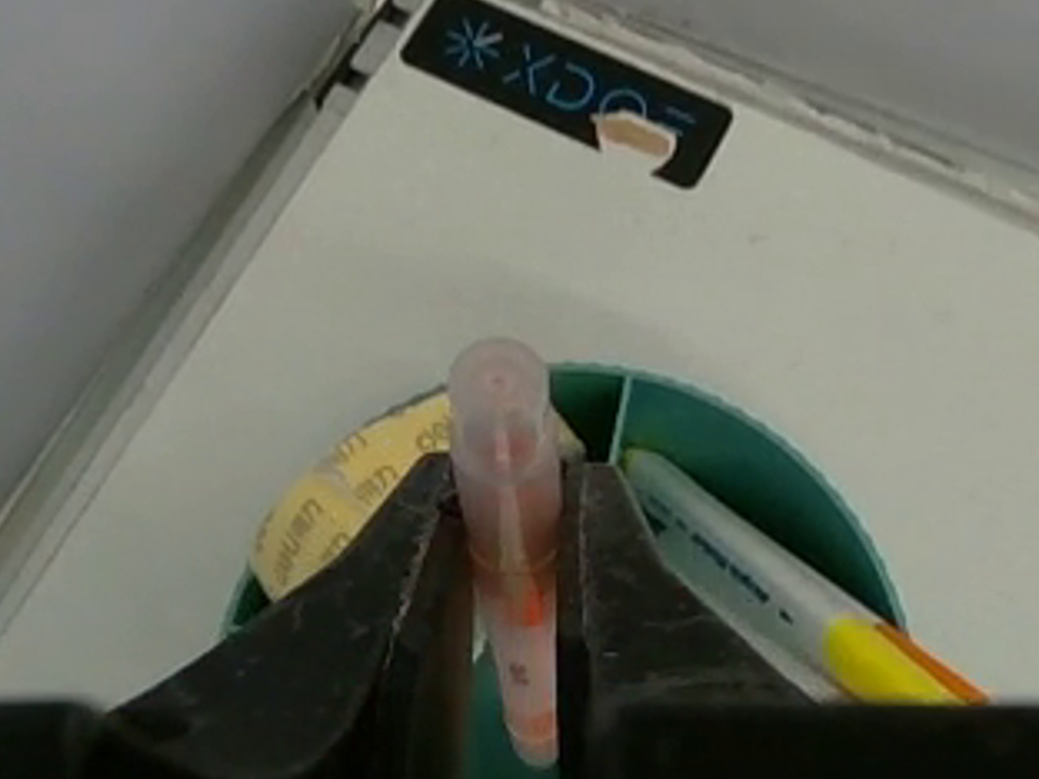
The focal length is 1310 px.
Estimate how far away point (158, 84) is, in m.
0.40
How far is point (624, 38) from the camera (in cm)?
45.5
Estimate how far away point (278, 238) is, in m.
0.42
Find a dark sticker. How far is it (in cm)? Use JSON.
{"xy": [467, 41], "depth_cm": 44.2}
